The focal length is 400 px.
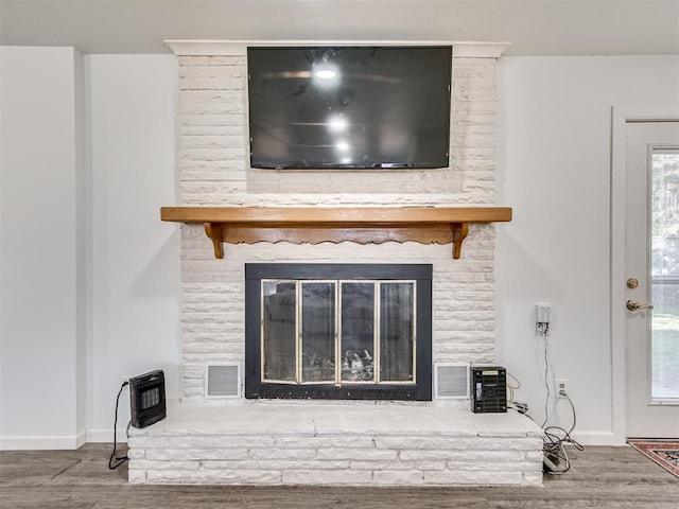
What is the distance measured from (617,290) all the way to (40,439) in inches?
141

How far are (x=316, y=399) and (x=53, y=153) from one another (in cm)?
214

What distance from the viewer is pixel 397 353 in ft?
7.94

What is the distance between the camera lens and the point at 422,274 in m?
2.41

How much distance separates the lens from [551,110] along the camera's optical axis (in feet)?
8.07

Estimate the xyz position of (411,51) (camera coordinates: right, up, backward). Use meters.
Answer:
(0.40, 1.13, -2.25)

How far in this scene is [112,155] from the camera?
247 cm

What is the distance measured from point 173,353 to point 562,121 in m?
2.77

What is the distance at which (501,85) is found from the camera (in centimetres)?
246

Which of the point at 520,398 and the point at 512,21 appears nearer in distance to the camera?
the point at 512,21

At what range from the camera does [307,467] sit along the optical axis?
2.05m

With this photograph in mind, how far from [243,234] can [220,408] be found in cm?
102

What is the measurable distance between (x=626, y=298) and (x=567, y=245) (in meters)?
0.51

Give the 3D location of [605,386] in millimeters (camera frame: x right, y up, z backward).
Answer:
(1621, -806, -2459)

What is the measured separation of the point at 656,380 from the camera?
2.51 meters

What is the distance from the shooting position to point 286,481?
81.0 inches

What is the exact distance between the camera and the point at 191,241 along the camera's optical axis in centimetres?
244

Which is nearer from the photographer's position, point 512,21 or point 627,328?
point 512,21

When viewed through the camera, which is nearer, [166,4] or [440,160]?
[166,4]

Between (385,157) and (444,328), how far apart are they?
106 cm

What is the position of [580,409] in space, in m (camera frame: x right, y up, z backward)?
(1.48, -0.95, -2.46)
